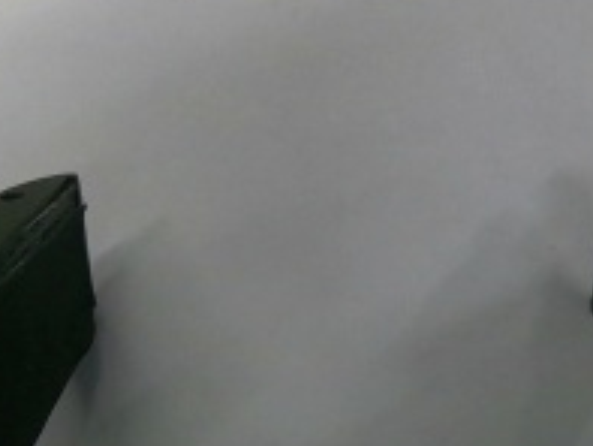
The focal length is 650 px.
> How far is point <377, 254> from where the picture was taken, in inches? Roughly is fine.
4
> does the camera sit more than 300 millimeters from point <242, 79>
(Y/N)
N
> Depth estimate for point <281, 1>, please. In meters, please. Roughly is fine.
0.13
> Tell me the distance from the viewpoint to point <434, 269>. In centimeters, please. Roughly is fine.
11
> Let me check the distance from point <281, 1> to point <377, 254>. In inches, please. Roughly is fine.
2
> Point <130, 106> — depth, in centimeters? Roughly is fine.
12
